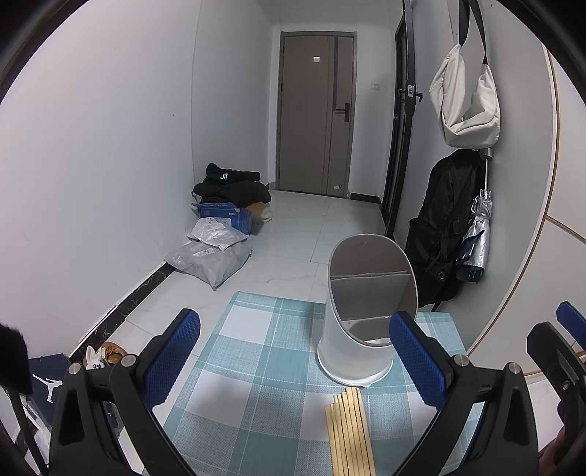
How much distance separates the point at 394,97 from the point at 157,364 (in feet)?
8.62

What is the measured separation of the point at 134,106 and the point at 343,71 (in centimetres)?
209.5

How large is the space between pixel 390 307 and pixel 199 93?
1463 mm

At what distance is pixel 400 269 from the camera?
0.863ft

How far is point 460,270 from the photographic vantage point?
0.45m

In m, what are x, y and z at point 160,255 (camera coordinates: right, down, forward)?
(-0.703, 0.030, 1.063)

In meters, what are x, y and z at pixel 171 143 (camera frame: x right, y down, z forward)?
(-0.633, -0.558, 0.970)

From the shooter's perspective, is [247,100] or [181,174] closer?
[181,174]

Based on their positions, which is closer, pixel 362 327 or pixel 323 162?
pixel 362 327

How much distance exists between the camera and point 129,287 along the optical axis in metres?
0.86

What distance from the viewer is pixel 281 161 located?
8.207 ft

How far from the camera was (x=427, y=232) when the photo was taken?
0.50m

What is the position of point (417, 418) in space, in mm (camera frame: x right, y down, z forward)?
(167, 224, 204)

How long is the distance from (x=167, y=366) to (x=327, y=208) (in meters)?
2.19

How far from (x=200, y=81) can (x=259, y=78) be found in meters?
1.00

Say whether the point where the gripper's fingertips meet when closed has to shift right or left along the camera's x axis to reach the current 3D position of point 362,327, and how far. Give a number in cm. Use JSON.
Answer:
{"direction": "right", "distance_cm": 7.7}

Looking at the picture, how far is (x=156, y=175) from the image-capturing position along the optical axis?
0.93m

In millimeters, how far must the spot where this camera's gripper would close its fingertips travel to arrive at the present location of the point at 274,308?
281

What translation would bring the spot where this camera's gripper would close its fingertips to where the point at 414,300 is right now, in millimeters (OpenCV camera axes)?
(145, 25, 107)

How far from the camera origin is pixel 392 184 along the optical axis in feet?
6.56

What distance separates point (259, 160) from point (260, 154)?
0.09 metres

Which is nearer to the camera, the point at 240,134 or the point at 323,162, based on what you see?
the point at 240,134

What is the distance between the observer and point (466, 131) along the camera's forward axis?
33.8 centimetres

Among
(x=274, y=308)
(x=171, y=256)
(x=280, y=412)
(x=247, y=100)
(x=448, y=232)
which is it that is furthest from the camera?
(x=247, y=100)

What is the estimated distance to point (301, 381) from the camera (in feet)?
0.90

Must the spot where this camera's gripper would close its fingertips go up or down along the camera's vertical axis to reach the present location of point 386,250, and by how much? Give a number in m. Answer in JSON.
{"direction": "up", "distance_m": 0.035}

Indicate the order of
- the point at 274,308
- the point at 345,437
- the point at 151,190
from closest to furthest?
the point at 345,437 → the point at 274,308 → the point at 151,190
